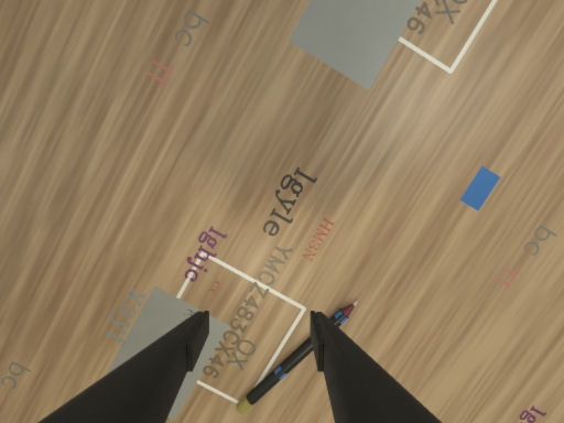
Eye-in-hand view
point-to-point distance point <217, 105>–the pen at <288, 365>: 186 mm.
point <299, 335> z distance from camera: 210 mm.
dist point <98, 2> to point <299, 335>: 258 mm.
depth at the pen at <288, 365>: 204 mm.
distance from camera to point <116, 207>: 198 mm.
distance camera to point <403, 39>: 186 mm.
